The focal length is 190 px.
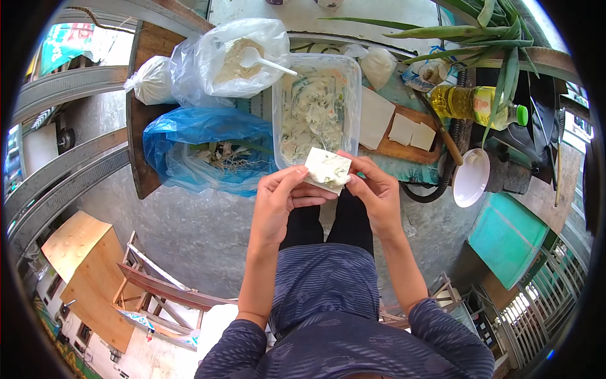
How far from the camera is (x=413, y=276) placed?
0.273 m

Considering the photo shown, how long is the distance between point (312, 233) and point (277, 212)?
42.5 centimetres

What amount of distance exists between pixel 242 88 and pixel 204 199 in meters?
1.306

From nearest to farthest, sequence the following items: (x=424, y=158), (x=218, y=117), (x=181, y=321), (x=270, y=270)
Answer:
(x=218, y=117) < (x=270, y=270) < (x=424, y=158) < (x=181, y=321)

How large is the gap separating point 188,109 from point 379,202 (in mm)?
278

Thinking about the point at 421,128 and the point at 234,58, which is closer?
the point at 234,58

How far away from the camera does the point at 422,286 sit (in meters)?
0.280

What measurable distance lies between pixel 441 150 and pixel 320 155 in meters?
0.383

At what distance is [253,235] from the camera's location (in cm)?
23.0

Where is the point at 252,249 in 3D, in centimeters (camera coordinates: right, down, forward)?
(-6.5, 8.1, 23.3)

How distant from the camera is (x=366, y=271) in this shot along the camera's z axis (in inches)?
18.94

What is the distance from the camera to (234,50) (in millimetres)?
232

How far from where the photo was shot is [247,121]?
294mm

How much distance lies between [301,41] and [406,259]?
0.427 m

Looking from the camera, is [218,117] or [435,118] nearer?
[218,117]

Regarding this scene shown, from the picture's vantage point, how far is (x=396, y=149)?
38.4 centimetres

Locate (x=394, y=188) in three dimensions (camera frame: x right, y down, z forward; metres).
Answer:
(0.118, 0.003, 0.231)

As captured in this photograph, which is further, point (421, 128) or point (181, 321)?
point (181, 321)

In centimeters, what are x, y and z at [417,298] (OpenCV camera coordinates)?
(22.1, 21.6, 28.2)

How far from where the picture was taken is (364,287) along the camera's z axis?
1.407 ft

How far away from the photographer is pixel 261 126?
31.2cm

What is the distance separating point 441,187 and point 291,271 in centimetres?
45.9

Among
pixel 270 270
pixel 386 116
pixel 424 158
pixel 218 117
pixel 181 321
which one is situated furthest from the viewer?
pixel 181 321
